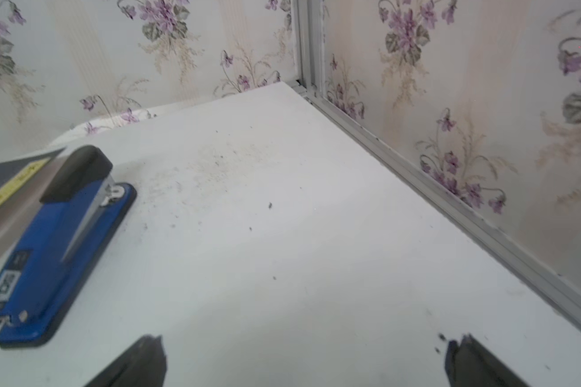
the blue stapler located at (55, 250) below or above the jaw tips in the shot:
above
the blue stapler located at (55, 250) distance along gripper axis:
12 centimeters
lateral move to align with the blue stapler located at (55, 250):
left: 19 centimeters
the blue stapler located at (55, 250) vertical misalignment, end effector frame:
down: 6 centimeters
